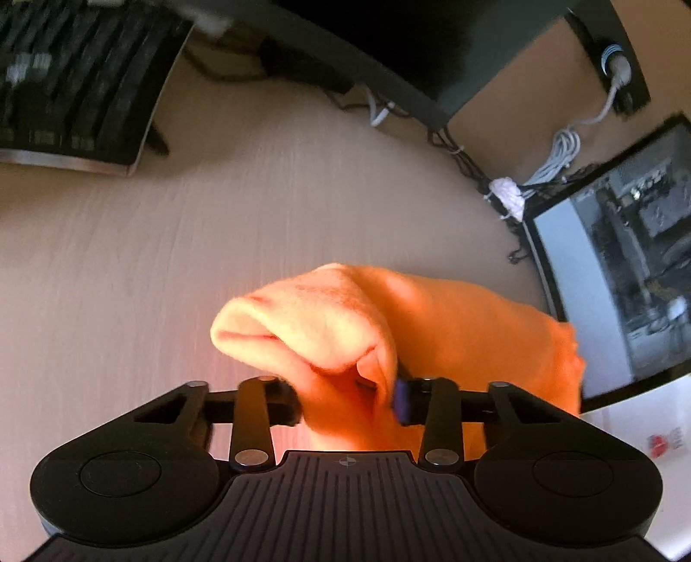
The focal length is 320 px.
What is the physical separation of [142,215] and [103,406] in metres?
0.10

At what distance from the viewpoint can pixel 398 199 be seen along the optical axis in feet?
1.00

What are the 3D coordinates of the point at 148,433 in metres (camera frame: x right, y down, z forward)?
(-0.048, 0.035, 0.061)

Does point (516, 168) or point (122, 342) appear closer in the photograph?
point (122, 342)

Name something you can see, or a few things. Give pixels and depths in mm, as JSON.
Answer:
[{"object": "desk", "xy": [216, 242], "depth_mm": 173}]

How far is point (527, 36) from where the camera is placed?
14.3 centimetres

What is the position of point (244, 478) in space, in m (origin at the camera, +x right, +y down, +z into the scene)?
(-0.021, 0.038, 0.054)

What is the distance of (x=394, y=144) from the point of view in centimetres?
35.2

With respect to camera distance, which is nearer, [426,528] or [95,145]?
[426,528]

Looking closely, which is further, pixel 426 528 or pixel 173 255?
pixel 173 255

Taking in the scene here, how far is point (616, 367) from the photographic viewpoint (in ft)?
1.03

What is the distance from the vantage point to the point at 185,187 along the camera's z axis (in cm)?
17.2

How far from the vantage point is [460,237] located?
357 millimetres

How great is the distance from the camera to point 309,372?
122 mm

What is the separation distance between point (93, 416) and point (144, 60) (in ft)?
0.64

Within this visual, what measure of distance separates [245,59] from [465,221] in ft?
1.04

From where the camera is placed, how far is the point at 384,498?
5.1 centimetres
